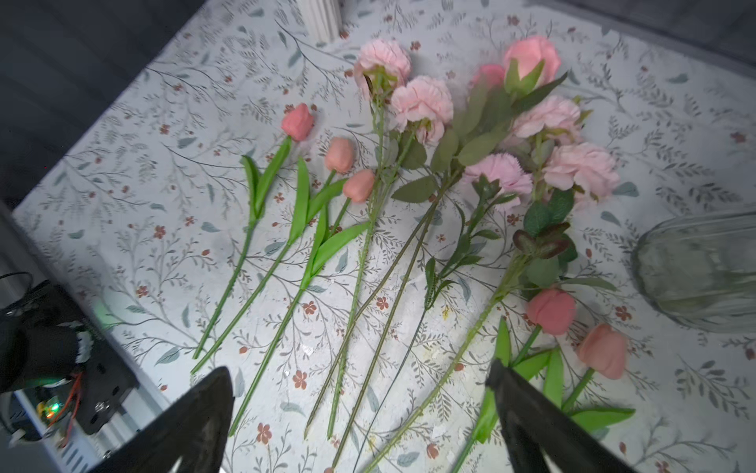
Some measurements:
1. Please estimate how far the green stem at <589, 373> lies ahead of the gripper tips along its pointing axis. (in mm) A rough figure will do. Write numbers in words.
one hundred seventeen millimetres
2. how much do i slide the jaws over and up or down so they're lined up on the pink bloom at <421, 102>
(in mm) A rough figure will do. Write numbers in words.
sixty-three millimetres right and seventy-five millimetres up
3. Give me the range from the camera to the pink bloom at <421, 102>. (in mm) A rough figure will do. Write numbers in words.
three hundred seventeen millimetres
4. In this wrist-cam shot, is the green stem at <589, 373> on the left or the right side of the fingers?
right
